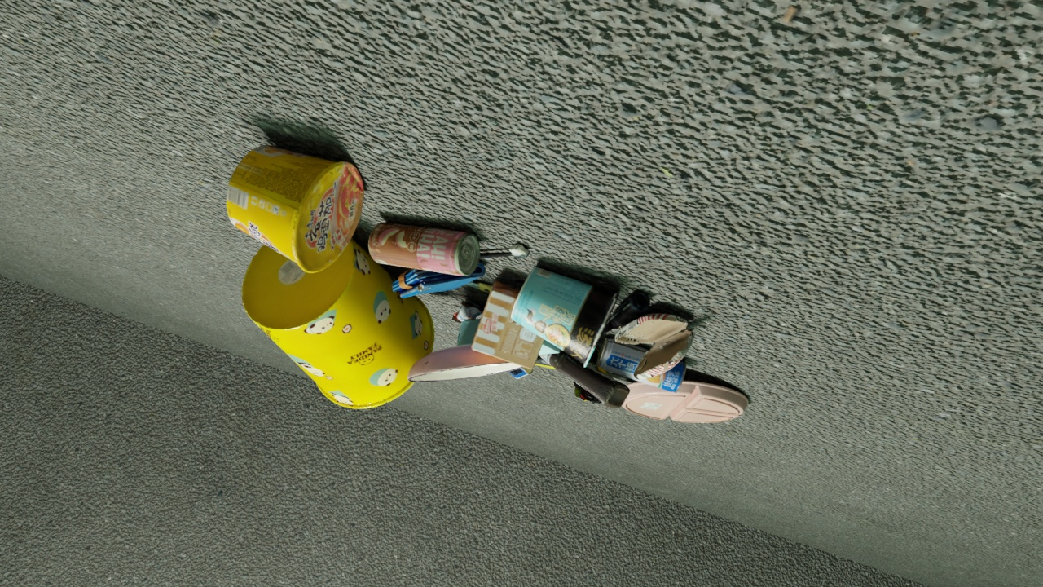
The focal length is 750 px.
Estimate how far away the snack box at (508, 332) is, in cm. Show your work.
Edge pixels: (516, 288), (490, 356)
Real span ≈ 10.7 cm
Span in pixels = √((516 - 490)² + (356 - 288)²) = 73 px
Depth = focal length · real span / span in pixels = 750 · 10.7 / 73 = 109.9 cm
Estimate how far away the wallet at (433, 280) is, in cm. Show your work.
Edge pixels: (392, 286), (485, 270)
Real span ≈ 13.8 cm
Span in pixels = √((485 - 392)² + (286 - 270)²) = 94 px
Depth = focal length · real span / span in pixels = 750 · 13.8 / 94 = 110.1 cm
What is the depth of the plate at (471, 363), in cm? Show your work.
Edge pixels: (408, 377), (520, 365)
Real span ≈ 17.7 cm
Span in pixels = √((520 - 408)² + (377 - 365)²) = 113 px
Depth = focal length · real span / span in pixels = 750 · 17.7 / 113 = 117.5 cm
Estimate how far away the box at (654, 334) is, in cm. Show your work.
Edge pixels: (634, 371), (692, 339)
Real span ≈ 9.2 cm
Span in pixels = √((692 - 634)² + (371 - 339)²) = 66 px
Depth = focal length · real span / span in pixels = 750 · 9.2 / 66 = 104.5 cm
